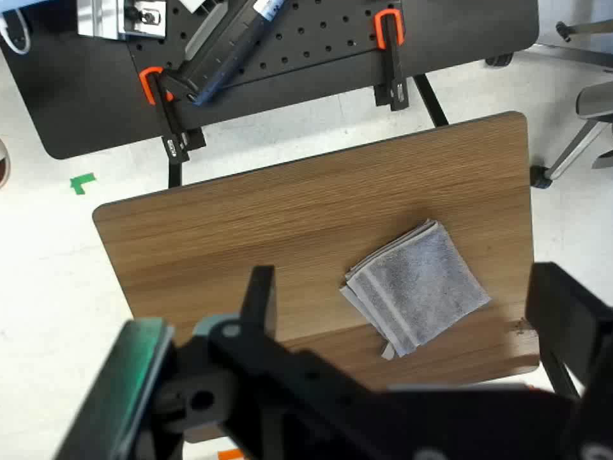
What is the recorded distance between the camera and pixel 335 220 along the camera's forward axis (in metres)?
0.70

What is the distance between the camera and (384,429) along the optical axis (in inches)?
2.87

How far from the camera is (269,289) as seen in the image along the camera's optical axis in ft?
0.46

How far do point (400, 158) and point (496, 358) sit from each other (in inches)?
16.25

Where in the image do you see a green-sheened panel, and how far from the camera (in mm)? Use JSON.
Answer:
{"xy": [114, 390], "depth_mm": 94}

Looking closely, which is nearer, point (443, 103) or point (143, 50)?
point (143, 50)

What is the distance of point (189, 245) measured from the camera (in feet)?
2.30

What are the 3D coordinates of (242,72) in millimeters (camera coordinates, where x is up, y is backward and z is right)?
(196, -587, -79)

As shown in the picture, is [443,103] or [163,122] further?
[443,103]

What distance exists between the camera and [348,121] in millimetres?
1386

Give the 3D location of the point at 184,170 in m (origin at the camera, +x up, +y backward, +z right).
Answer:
(0.179, -1.434, -0.366)

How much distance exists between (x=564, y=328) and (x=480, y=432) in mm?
69

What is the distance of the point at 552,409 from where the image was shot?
0.09 metres

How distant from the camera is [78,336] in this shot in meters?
1.62

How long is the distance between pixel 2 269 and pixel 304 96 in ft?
4.43

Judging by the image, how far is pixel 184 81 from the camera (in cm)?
56.1

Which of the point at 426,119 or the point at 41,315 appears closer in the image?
the point at 426,119

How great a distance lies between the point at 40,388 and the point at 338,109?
1.42 m
